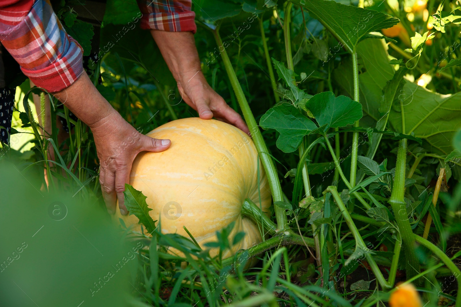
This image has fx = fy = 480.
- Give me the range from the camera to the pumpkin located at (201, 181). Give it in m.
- 0.80 m
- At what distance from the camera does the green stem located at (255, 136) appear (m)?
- 0.90 m
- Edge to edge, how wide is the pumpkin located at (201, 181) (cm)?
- 24 cm
